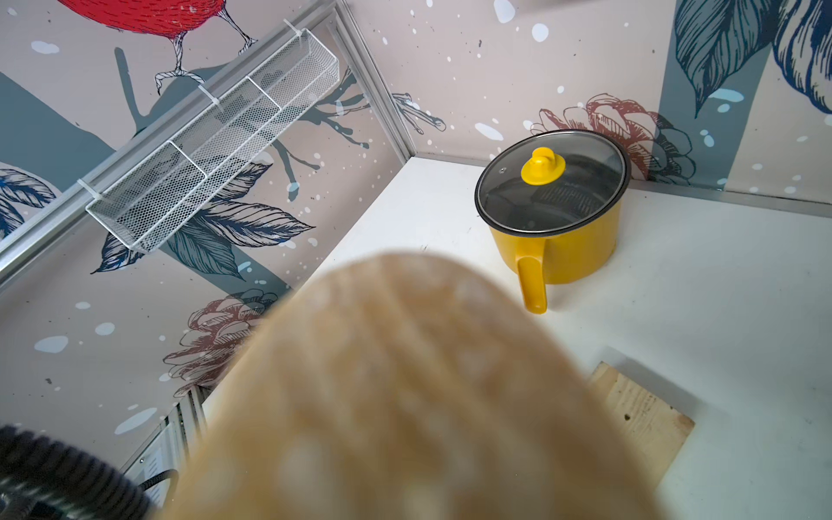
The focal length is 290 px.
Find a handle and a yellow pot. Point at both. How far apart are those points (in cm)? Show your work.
Handle: pixel (530, 246), depth ≈ 32.3 cm
Yellow pot: pixel (550, 190), depth ≈ 34.1 cm
Gap in the image plane ≈ 6.9 cm
Depth gap = 34.1 - 32.3 = 1.8 cm
Straight-line distance = √(gap in the image plane² + depth gap²) = √(6.9² + 1.8²) = 7.1 cm
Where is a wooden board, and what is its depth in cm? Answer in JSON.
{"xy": [651, 423], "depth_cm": 26.0}
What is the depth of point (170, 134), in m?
0.458
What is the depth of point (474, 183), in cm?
60.5
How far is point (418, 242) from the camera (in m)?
0.582
